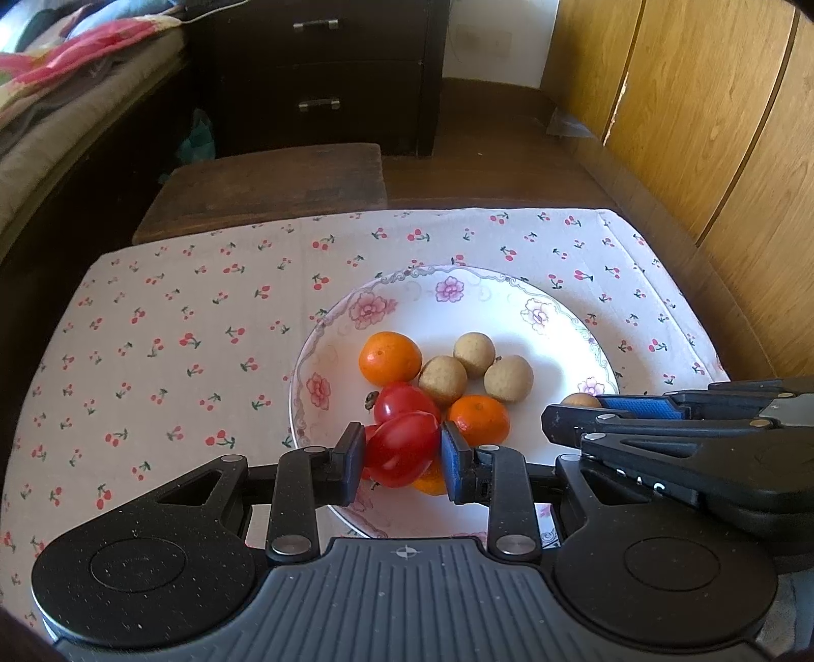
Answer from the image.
Which way should the cherry-print cloth at pixel x=165, y=370 be pushed to move it toward the nearest side edge of the photo, left or right?
(A) left
(B) right

A

To centre the cherry-print cloth at pixel x=165, y=370 in the photo, should the cherry-print cloth at pixel x=165, y=370 be slid left or right, as seen from the camera?
(A) left
(B) right

B

If a loop walks image rows from top to bottom, which of the tomato at pixel x=400, y=451 or the dark drawer chest does it hit first?
(A) the dark drawer chest
(B) the tomato

A

After turning the picture upside down, would the dark drawer chest end up nearer the bottom edge than the tomato at pixel x=400, y=451?
(A) yes
(B) no

A

